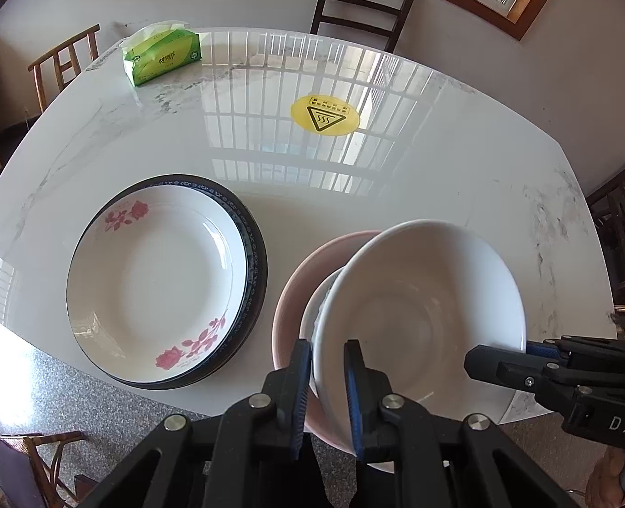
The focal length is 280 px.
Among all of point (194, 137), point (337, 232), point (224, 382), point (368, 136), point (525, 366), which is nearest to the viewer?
point (525, 366)

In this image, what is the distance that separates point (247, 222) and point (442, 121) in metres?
0.38

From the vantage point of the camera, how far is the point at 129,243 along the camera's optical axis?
0.22 metres

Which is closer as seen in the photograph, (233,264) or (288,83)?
(233,264)

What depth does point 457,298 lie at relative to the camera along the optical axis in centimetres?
14.2

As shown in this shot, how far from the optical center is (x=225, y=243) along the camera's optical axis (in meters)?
0.22

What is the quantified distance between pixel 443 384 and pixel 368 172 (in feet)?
0.82

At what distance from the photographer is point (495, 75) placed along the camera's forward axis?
880 millimetres

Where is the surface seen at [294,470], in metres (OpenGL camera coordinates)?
(-0.028, -0.283, -0.286)

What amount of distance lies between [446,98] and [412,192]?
0.31 meters

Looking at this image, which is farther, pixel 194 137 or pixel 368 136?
pixel 368 136

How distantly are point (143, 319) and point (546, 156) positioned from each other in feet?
2.67

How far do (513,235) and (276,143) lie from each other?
1.138ft

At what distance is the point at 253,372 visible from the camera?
0.21 metres

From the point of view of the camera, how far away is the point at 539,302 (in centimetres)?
28.8

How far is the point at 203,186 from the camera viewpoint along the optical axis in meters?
0.24

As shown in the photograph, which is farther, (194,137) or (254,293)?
(194,137)

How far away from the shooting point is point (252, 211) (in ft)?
0.90

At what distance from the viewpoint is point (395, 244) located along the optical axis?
126mm

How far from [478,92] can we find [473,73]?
0.66 m

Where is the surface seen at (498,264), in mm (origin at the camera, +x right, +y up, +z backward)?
(95, -4, -120)

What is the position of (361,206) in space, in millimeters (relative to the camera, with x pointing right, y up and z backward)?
(52, 51, -296)

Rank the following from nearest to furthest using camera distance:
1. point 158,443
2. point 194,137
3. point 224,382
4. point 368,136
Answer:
1. point 158,443
2. point 224,382
3. point 194,137
4. point 368,136
